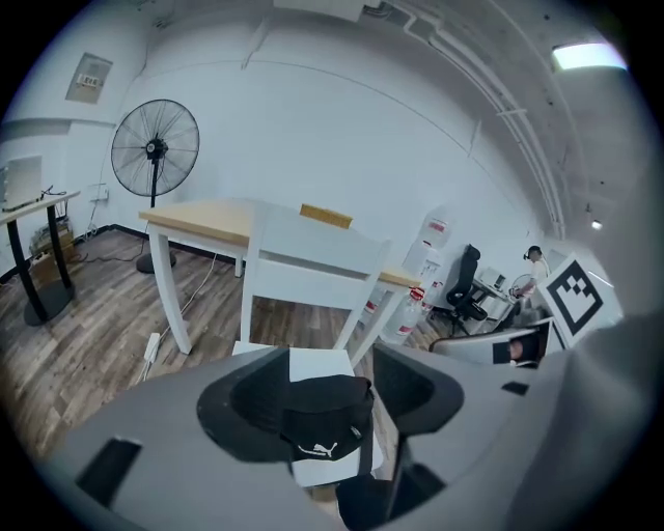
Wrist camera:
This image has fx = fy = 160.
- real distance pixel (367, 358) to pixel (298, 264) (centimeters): 111
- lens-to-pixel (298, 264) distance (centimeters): 42
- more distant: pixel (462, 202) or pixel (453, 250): pixel (453, 250)
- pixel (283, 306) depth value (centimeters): 132
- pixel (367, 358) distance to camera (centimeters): 114
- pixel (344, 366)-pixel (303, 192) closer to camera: pixel (344, 366)
